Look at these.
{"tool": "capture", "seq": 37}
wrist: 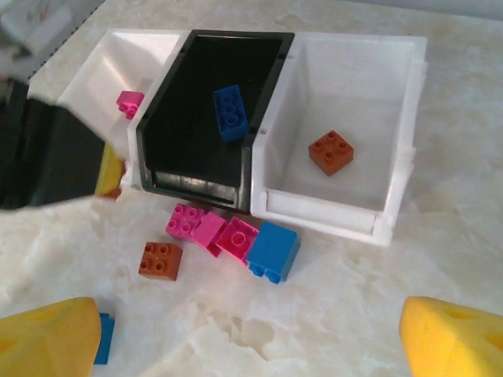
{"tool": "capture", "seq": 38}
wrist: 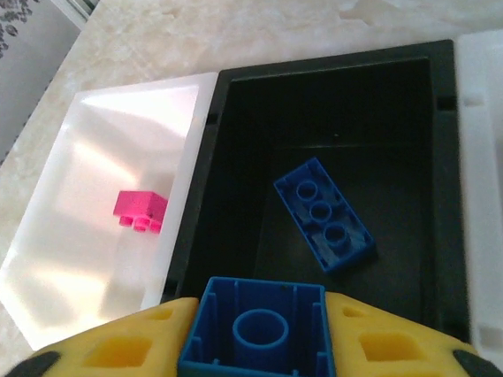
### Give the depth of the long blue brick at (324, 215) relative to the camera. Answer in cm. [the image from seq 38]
Its depth is about 20.4cm.

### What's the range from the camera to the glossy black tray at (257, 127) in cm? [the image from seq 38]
Somewhere near 22.1cm.

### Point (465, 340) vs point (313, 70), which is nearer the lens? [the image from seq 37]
Looks like point (465, 340).

